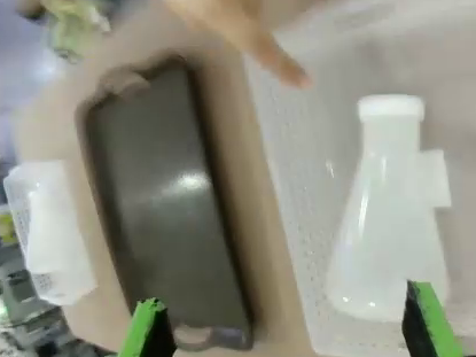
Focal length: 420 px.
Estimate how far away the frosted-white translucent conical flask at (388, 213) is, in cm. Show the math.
True size ≈ 17.4 cm
Edges: (386, 320), (392, 95)
Size in pixels = √((392 − 386)² + (320 − 95)²) = 225 px
Distance = focal length × true size / size in pixels = 420 × 17.4 / 225 = 32.5 cm
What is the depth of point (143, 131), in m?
0.556
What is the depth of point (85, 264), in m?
0.756
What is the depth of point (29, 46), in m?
2.548
